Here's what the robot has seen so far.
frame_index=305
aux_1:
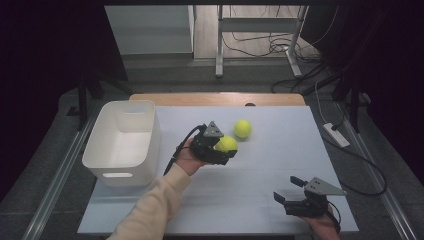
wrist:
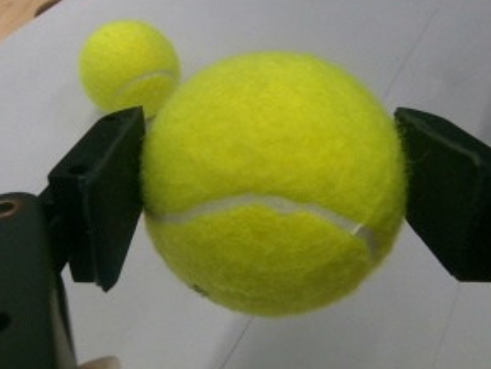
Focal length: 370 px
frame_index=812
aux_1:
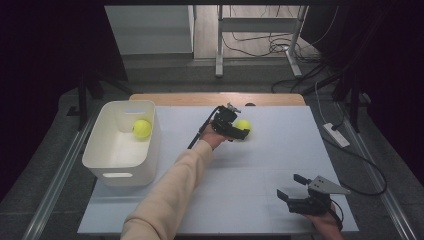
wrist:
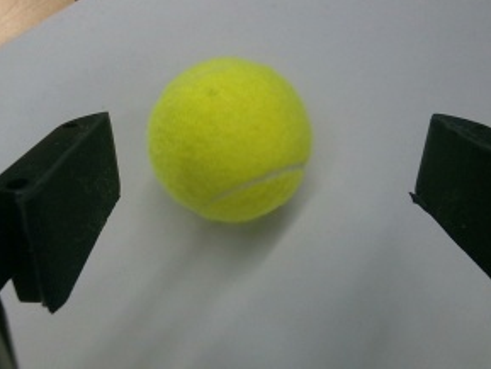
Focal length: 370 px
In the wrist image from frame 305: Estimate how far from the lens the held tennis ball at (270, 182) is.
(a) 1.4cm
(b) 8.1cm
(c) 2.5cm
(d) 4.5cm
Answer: b
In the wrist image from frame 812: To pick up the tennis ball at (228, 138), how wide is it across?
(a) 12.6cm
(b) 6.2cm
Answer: b
